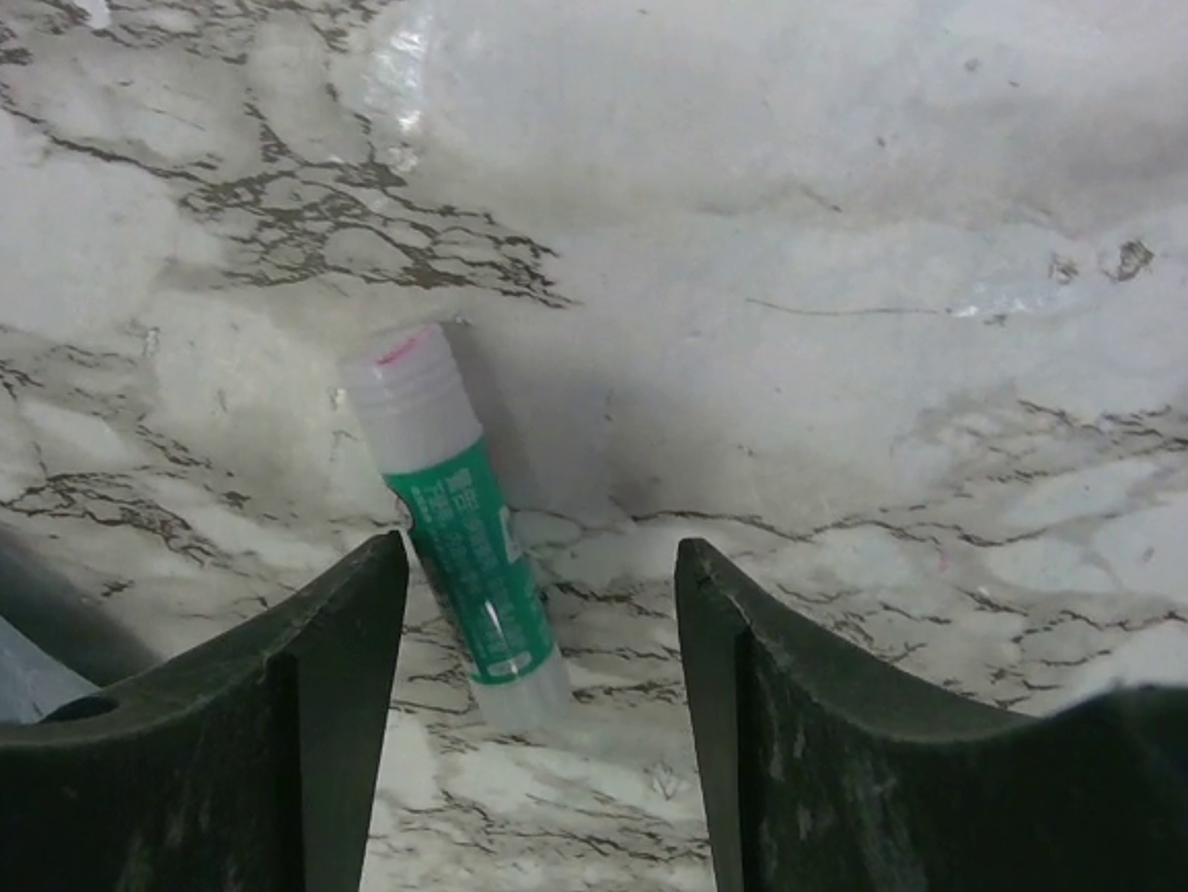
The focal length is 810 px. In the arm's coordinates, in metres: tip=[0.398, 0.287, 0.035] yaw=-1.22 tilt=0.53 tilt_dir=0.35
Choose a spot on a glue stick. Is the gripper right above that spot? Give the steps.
Glue stick: at (463, 539)
Going straight down, the gripper lands at: (541, 519)
Offset right in the image ~ -0.013 m
Offset up in the image ~ 0.004 m
Image right, in the arm's axes = (cos(yaw), sin(yaw)) = (cos(-1.22), sin(-1.22)) = (0.344, -0.939)
Image up, in the arm's axes = (-sin(yaw), cos(yaw)) = (0.939, 0.344)
Move = offset right * image right + offset up * image up = -0.013 * (0.344, -0.939) + 0.004 * (0.939, 0.344) = (-0.001, 0.014) m
Goal = tip + move = (0.398, 0.287) + (-0.001, 0.014) = (0.397, 0.301) m
Length of the move = sqrt((-0.001)**2 + 0.014**2) = 0.014 m
Lined up (within 0.02 m)? 0.014 < 0.02, so yes
